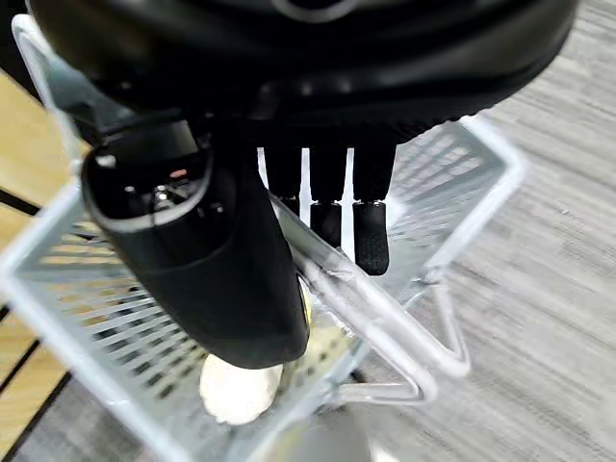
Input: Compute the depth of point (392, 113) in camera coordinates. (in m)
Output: Maybe 0.060 m.
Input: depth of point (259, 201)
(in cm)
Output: About 6.7 cm.
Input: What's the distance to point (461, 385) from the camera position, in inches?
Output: Its depth is about 20.9 in.
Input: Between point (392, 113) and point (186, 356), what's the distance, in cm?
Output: approx 32.7 cm
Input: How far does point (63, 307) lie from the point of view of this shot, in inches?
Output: 10.2 in or so.
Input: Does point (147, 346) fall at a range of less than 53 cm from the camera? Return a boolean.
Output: true
